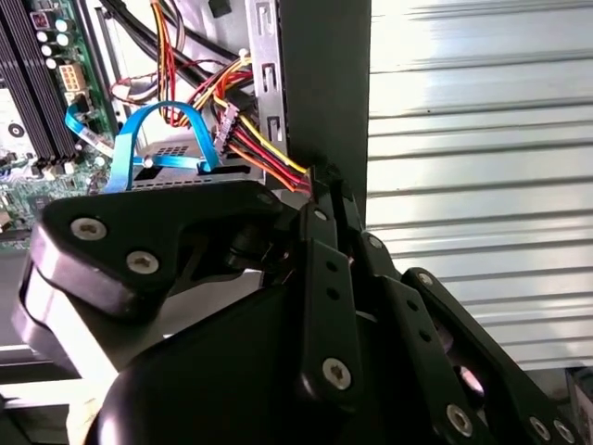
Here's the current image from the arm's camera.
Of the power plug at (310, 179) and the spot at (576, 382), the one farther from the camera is the spot at (576, 382).
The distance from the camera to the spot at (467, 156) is 35.7 cm.
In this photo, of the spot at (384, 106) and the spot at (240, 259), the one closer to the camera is the spot at (240, 259).
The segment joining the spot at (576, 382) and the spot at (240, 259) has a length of 64.2 cm.
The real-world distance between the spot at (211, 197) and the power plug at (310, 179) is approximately 5.8 cm.
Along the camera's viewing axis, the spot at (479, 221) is 39.5 cm out.
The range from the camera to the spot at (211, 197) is 10.2 cm.
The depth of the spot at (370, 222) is 39.2 cm.
